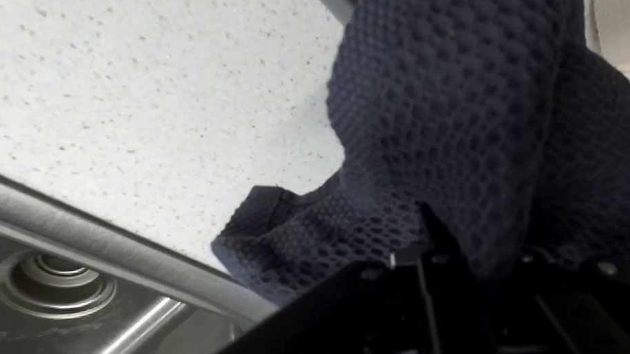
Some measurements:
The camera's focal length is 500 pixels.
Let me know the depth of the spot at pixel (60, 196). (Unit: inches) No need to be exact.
13 in from the camera.
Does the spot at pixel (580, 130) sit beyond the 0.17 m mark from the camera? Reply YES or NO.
NO
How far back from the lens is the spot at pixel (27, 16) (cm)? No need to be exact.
27 cm from the camera.
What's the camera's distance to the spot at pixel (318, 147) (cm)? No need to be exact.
35 cm.
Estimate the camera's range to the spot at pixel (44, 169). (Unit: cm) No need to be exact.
I'd say 32 cm.
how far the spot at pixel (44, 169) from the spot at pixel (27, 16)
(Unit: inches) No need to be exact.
The distance is about 4 in.
